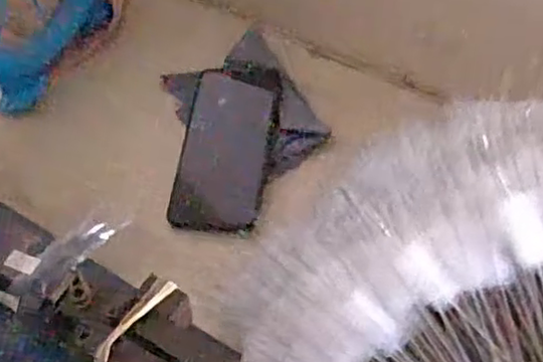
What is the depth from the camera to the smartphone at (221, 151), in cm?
59.1
